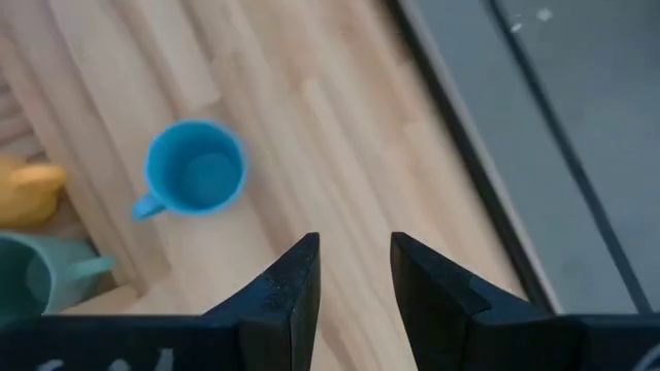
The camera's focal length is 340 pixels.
Prompt: If the end effector should aim straight at the green mug at (52,267), what in-plane move is needed? Answer in a sentence.
Response: Move 233 mm to the left and 98 mm down.

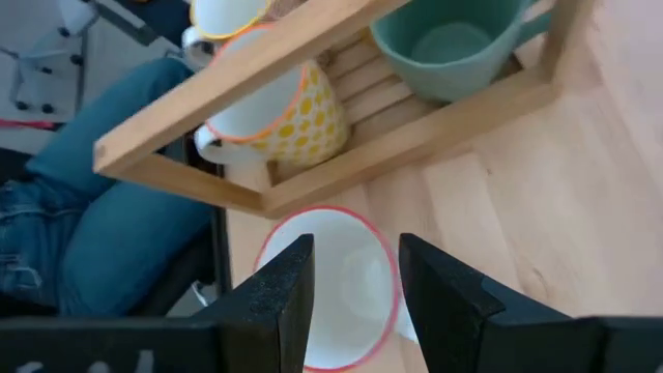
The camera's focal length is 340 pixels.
Prompt: If the end effector should aim straight at the green mug at (448,40), what in-plane move is needed? Answer in a sentence.
Response: Move 84 mm to the right and 72 mm up.

